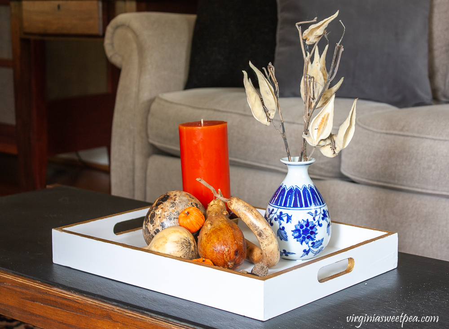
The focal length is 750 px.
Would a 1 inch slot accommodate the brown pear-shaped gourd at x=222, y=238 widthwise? No.
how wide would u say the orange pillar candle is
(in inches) 3.2 inches.
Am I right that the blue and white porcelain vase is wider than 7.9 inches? No.
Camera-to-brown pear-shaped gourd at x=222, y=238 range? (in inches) 42.1 inches.
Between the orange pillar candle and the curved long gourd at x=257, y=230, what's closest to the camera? The curved long gourd.
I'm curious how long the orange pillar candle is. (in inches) 5.8 inches.
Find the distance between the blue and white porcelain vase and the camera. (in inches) 44.3 inches.
